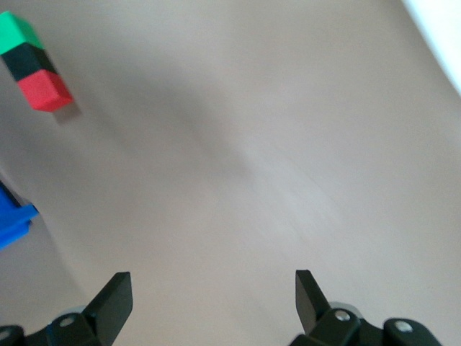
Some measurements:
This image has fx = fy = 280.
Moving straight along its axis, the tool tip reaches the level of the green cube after 17.1 centimetres.
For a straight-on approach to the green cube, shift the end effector 22.7 centimetres to the left and 20.0 centimetres up.
